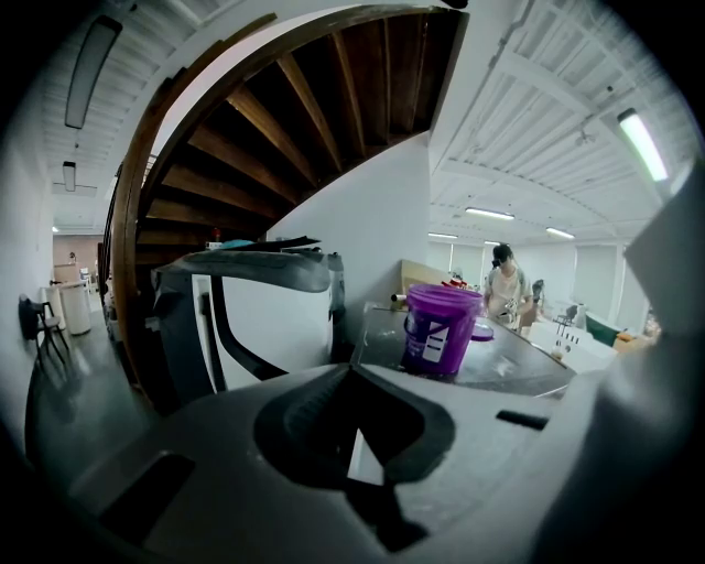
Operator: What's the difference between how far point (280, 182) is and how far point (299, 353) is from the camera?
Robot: 2.5 feet.
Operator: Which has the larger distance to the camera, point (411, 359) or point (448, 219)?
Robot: Point (448, 219).
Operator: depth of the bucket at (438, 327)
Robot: 0.9 feet.
